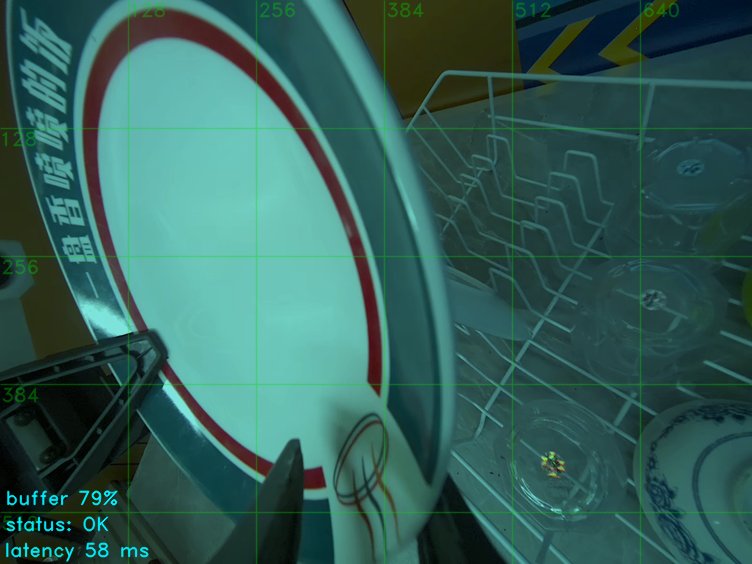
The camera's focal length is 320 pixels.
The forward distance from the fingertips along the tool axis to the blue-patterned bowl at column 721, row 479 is 48mm.
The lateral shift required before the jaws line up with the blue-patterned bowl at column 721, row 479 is 209mm to the right.
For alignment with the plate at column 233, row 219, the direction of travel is left.
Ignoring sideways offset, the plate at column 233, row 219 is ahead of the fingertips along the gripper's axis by 38mm.
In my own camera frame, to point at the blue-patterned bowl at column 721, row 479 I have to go down.
